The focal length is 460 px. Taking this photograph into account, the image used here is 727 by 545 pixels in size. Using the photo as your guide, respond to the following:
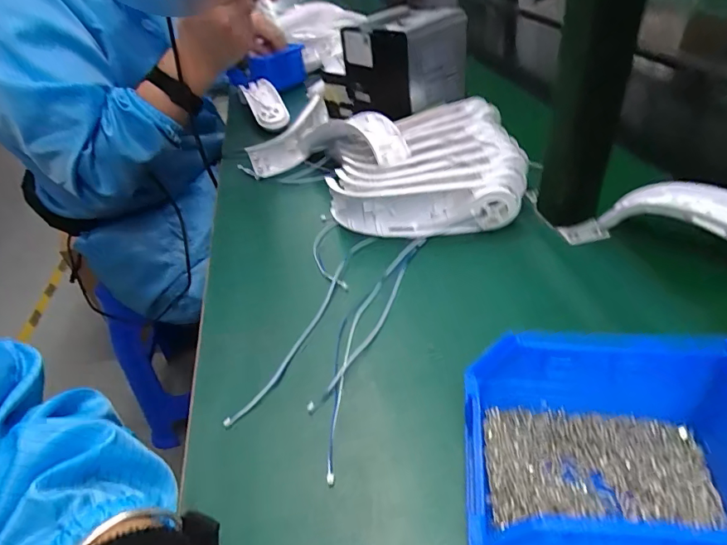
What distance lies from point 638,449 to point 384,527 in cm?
15.1

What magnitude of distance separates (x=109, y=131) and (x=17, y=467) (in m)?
0.49

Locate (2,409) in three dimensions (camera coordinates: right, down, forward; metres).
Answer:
(-0.186, 0.071, 0.238)

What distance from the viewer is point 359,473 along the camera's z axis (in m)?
0.29

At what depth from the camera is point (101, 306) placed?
89.6 centimetres

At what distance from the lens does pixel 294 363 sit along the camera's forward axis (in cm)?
35.9

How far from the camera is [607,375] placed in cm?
26.4

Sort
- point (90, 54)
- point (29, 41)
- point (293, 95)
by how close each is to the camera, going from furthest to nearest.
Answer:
point (293, 95)
point (90, 54)
point (29, 41)

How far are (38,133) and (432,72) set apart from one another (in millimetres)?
496

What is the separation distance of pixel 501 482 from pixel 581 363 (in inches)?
3.16

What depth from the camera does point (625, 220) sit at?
44.7 centimetres

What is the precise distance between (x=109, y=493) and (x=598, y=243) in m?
0.43

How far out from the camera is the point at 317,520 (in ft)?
0.88

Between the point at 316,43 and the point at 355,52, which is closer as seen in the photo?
the point at 355,52

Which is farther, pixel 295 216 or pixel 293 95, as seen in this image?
pixel 293 95

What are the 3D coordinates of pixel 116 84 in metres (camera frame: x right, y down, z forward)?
(-0.327, -0.248, 0.611)

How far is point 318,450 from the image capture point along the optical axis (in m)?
0.30

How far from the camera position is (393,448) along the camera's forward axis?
30.3 centimetres

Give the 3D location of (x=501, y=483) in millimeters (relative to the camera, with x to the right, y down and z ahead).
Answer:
(76, 116, 255)

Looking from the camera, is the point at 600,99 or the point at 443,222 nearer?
the point at 600,99

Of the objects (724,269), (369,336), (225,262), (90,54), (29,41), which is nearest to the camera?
(369,336)

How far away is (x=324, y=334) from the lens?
1.237 ft

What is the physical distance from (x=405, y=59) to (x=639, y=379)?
0.50 metres
